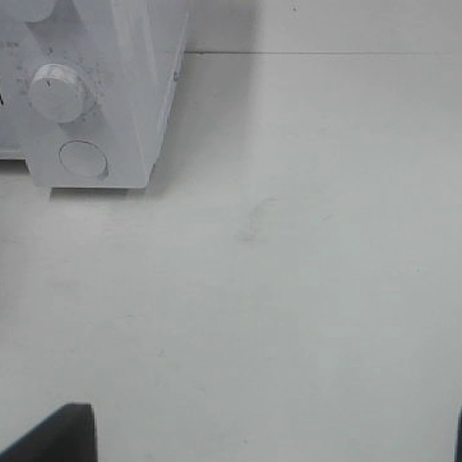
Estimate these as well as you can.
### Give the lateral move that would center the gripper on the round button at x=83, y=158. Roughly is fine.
14 cm to the left

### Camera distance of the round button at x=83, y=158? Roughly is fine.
Roughly 50 cm

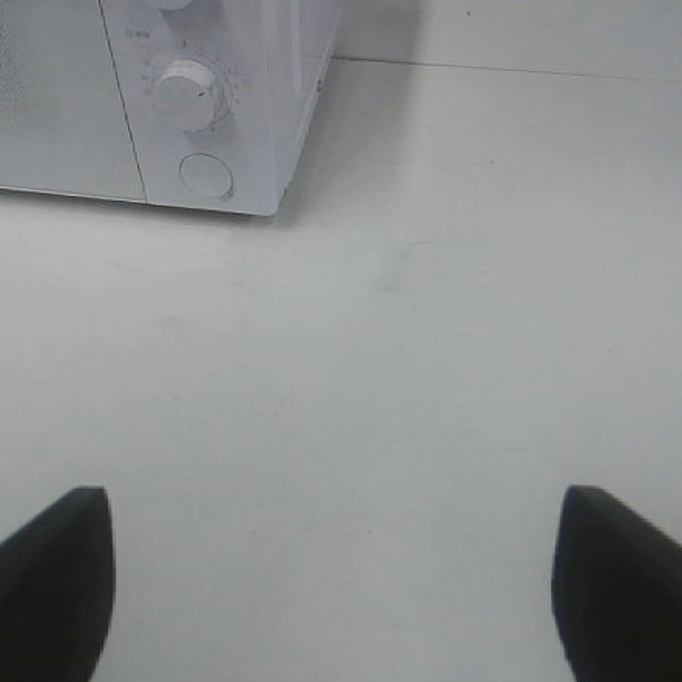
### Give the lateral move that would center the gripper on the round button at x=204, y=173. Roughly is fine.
7 cm to the left

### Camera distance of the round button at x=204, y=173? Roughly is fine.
Roughly 51 cm

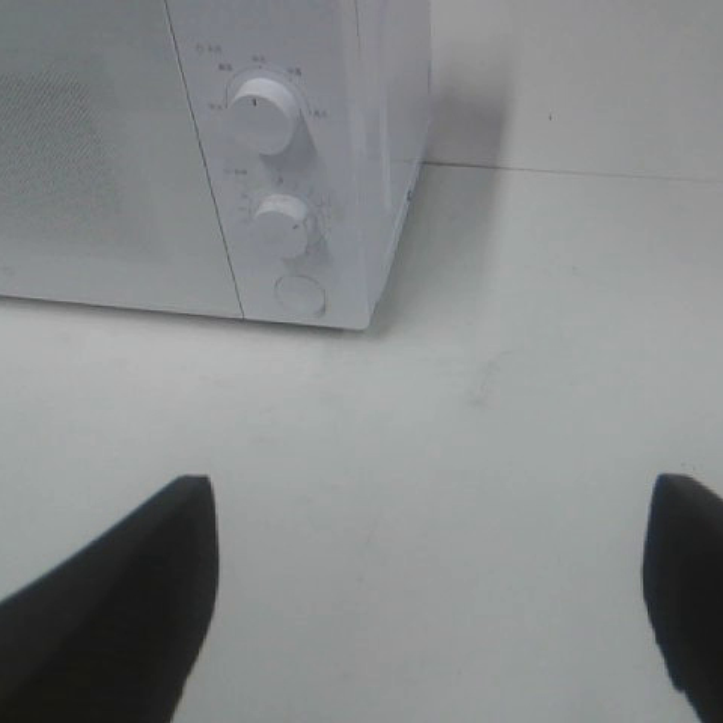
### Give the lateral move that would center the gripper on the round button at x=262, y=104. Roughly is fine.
8 cm to the left

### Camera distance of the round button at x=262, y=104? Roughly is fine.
Roughly 40 cm

